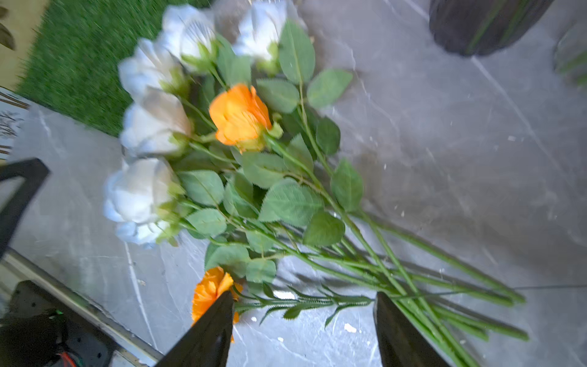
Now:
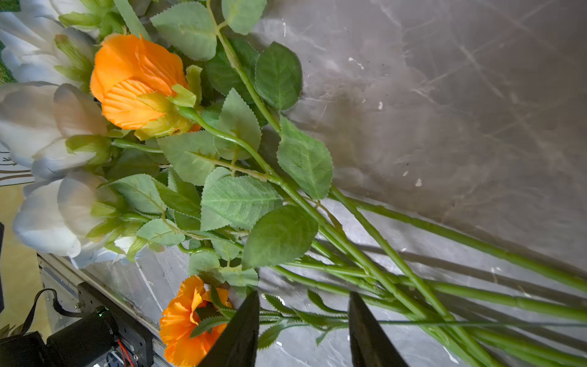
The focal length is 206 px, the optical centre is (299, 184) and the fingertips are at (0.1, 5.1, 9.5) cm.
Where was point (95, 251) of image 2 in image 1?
[142, 225]
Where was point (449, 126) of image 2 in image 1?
[419, 185]
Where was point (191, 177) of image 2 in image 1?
[257, 181]
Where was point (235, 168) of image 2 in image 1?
[303, 180]
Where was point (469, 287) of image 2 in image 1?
[430, 277]
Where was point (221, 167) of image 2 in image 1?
[290, 178]
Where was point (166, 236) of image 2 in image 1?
[209, 226]
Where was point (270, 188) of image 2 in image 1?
[319, 198]
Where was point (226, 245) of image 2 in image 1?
[262, 240]
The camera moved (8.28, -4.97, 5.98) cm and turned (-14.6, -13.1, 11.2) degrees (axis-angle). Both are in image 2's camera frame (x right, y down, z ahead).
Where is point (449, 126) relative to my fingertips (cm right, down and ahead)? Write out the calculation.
Match in image 1: (419, 185)
Lens distortion: small
Without the rotation = (419, 185) rotated by (14.6, 13.1, -11.2) degrees = (494, 91)
Shift in x = 494 - 449 = 45 px
Pixels from centre = 494 - 299 = 195 px
Depth = (focal length * move right - pixels from centre * move ahead) / shift = (206 * 8.28 - 195 * 5.98) / 45 = (1705.68 - 1166.1) / 45 = 539.58 / 45 = 12.0 cm
Right of the camera ≈ 8.7 cm
Down from the camera ≈ -3.1 cm
From the fingertips = (right, down, depth) - fingertips = (8.7, -3.1, 12.0) - (0.1, 5.1, 9.5) = (8.6, -8.2, 2.5) cm
Would closing now pinch that exact spot? no
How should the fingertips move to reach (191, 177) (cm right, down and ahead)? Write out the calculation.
Match in image 1: (257, 181)
Lens distortion: small
Without the rotation = (257, 181) rotated by (14.6, 13.1, -11.2) degrees = (299, 132)
Shift in x = 299 - 191 = 108 px
Pixels from centre = 299 - 299 = 0 px
Depth = (focal length * move right - pixels from centre * move ahead) / shift = (206 * 8.28 - 0 * 5.98) / 108 = (1705.68 - 0) / 108 = 1705.68 / 108 = 15.8 cm
Right of the camera = (x - centre x) * depth / focal length = (191 - 299) * 15.8 / 206 = -8.3 cm
Down from the camera = (y - centre y) * depth / focal length = (177 - 184) * 15.8 / 206 = -0.5 cm
From the fingertips = (right, down, depth) - fingertips = (-8.3, -0.5, 15.8) - (0.1, 5.1, 9.5) = (-8.4, -5.6, 6.3) cm
Would closing now pinch that exact spot? no
